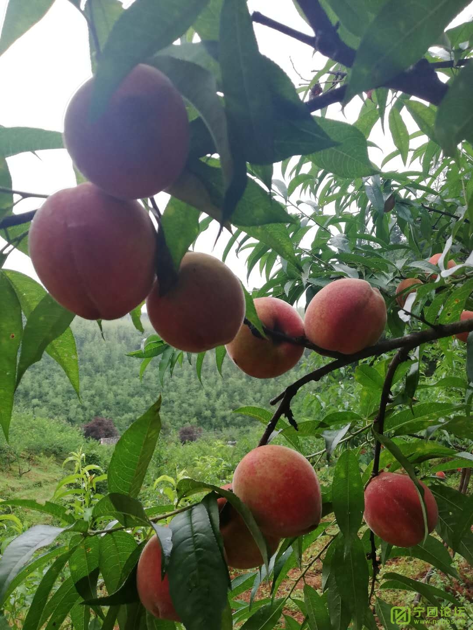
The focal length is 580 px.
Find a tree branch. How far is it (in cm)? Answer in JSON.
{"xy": [385, 402], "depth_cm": 56.2}
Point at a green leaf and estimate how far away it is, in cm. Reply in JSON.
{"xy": [201, 101], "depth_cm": 27.5}
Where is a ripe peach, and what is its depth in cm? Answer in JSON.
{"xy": [93, 251], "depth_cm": 33.5}
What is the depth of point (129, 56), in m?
0.25
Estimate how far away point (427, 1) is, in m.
0.27
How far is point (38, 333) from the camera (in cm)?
41.2
